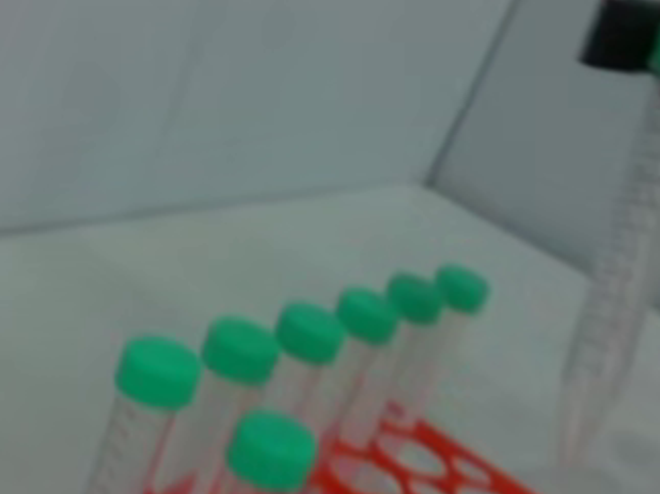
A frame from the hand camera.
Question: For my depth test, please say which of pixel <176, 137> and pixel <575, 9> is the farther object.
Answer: pixel <575, 9>

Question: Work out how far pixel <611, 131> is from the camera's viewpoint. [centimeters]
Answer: 98.7 cm

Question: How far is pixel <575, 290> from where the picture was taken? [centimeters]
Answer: 94.5 cm

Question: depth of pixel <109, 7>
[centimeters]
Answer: 61.1 cm

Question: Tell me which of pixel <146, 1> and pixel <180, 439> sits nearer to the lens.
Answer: pixel <180, 439>

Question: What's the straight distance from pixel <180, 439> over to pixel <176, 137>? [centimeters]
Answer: 38.8 cm

